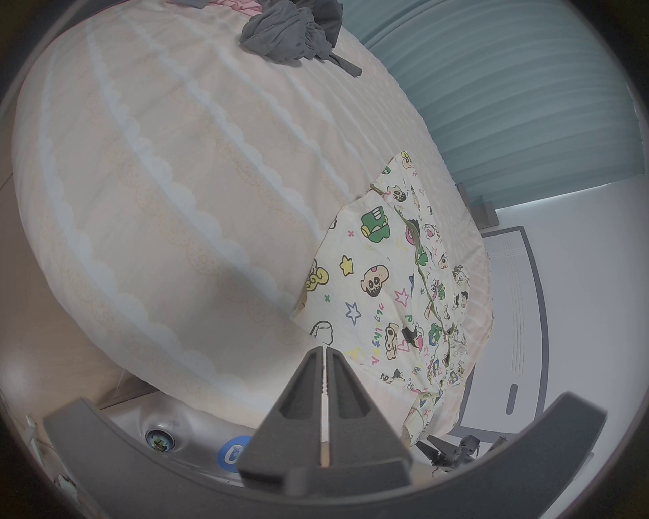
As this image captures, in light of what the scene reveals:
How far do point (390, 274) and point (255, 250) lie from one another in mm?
177

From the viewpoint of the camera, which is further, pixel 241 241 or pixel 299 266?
pixel 299 266

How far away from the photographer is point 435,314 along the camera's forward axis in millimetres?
343

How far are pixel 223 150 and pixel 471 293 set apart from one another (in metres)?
0.905

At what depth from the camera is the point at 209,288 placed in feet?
0.352

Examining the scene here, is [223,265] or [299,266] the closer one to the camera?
[223,265]

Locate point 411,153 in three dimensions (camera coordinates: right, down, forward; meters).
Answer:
(0.262, -0.316, 0.441)

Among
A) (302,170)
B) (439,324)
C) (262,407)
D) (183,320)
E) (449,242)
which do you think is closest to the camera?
(183,320)

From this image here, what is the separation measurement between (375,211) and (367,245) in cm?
5.9

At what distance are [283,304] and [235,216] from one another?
8.0 centimetres

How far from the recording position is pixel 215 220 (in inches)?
4.54

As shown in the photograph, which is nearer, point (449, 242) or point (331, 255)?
point (331, 255)

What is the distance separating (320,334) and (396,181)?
0.299 meters

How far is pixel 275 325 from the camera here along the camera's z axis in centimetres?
13.2

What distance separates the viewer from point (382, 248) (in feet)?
0.738

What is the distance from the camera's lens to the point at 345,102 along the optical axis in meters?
0.264

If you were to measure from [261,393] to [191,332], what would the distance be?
74 mm

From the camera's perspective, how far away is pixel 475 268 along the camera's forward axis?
680 millimetres

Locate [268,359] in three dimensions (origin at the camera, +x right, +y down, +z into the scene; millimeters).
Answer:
(-44, 79, 124)

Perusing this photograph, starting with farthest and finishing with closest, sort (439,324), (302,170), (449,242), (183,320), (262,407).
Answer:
(449,242) > (439,324) > (302,170) > (262,407) > (183,320)

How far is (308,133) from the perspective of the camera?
188 mm

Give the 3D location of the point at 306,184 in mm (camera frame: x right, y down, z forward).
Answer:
(-18, -78, 173)

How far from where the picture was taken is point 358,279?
0.191 meters
